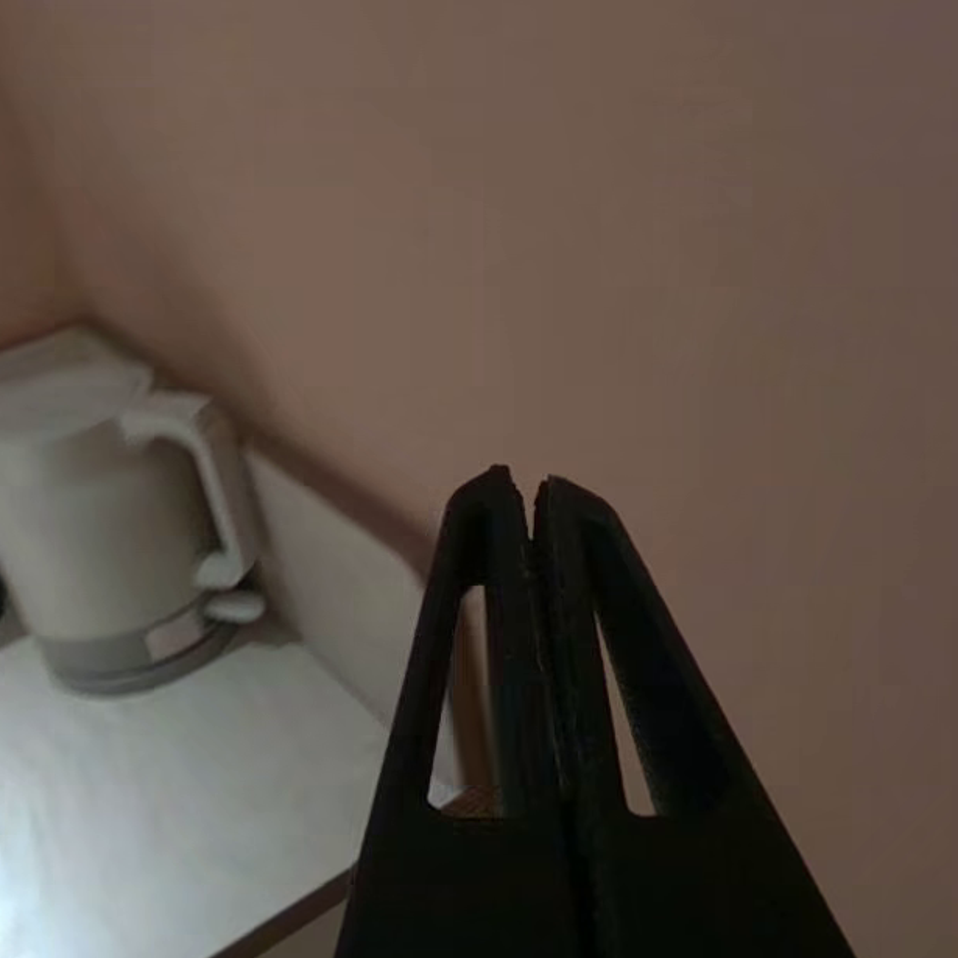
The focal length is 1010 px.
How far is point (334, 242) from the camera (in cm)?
44.9
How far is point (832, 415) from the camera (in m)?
0.27
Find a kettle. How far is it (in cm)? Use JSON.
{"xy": [117, 514], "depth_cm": 60.7}
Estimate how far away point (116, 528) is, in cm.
60.9
